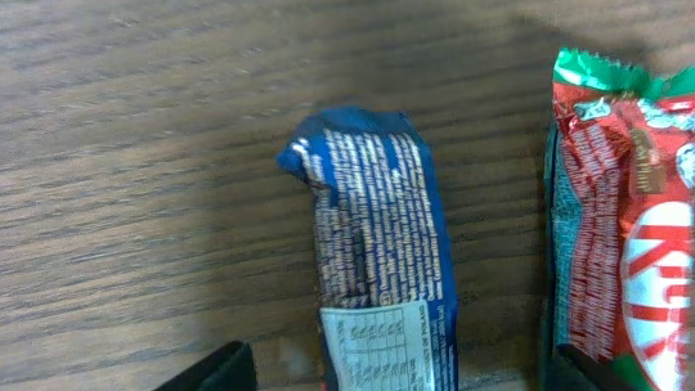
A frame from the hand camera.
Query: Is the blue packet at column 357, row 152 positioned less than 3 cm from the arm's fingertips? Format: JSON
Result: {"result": false}
